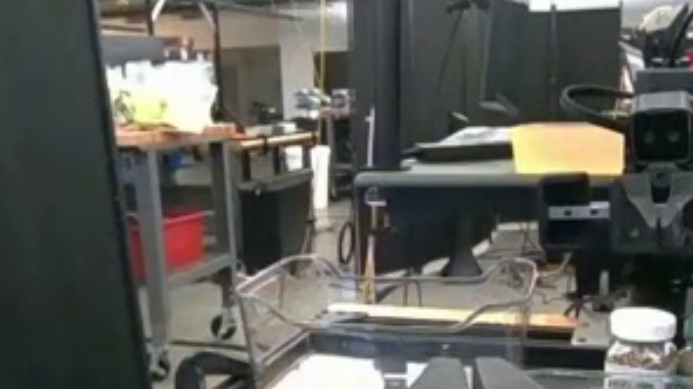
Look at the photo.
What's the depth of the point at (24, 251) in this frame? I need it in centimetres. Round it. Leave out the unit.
172
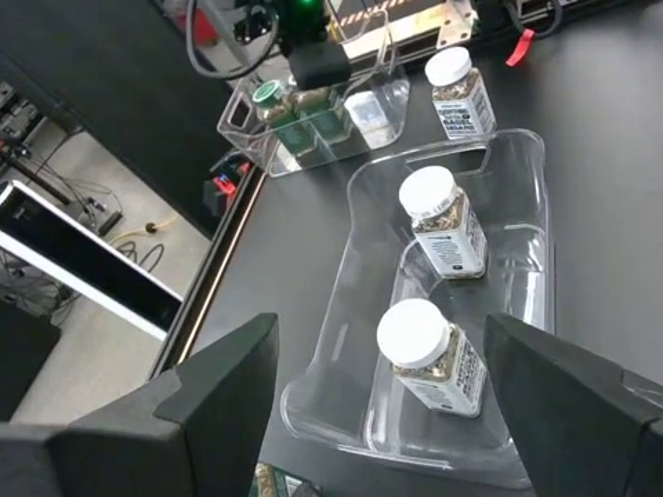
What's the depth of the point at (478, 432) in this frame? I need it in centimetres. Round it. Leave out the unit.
33
